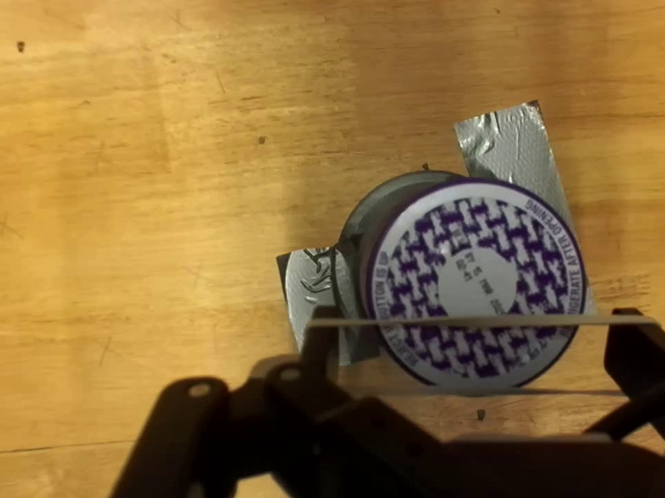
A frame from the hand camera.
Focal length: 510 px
How far from pixel x=224, y=372 is pixel x=533, y=401? Measure in millimeters. Tell me briefly. About 173 mm apart.
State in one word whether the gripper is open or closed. Open
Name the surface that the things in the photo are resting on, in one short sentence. They are resting on a light brown wooden surface.
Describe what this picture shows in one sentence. A black gripper is positioned over a jar with a purple and white patterned lid, which sits on a round grey base held to a wooden surface with silver tape.
How far into the scene is the lid near x=477, y=277, counting from the camera? Measure in millimeters. Tell me briefly. Estimated at 143 mm.
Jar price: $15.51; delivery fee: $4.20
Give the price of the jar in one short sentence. The jar's price is $15.51.
What is the distance between the camera and pixel x=589, y=273? Measure in millimeters. Tell me briefly. Close to 268 mm.
